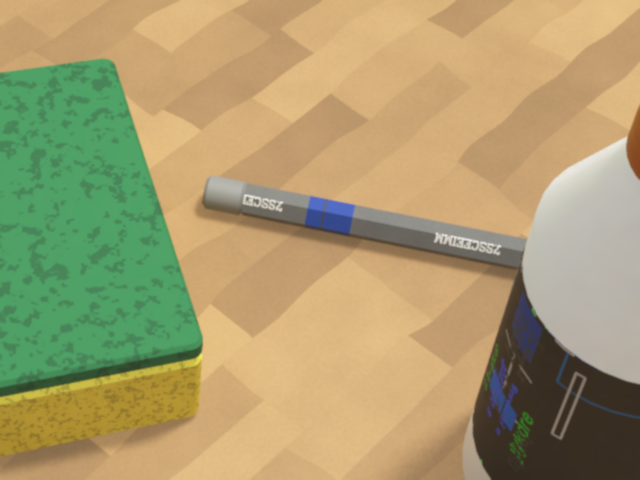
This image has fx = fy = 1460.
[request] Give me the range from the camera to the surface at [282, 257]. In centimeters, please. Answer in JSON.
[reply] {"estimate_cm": 41.2}
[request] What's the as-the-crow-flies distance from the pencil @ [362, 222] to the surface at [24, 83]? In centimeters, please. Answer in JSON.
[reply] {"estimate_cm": 10.1}
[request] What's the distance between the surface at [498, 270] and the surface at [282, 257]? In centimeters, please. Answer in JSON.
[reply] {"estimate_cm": 6.2}
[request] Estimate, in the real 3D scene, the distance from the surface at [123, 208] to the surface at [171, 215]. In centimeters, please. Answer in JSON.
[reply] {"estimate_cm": 4.3}
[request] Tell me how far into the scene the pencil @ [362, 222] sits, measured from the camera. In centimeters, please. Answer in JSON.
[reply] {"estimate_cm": 41.2}
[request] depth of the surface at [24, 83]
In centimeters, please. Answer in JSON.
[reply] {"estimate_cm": 40.1}
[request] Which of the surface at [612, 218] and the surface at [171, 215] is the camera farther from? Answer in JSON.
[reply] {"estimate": "surface at [171, 215]"}
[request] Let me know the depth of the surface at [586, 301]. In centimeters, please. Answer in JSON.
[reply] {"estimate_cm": 29.3}
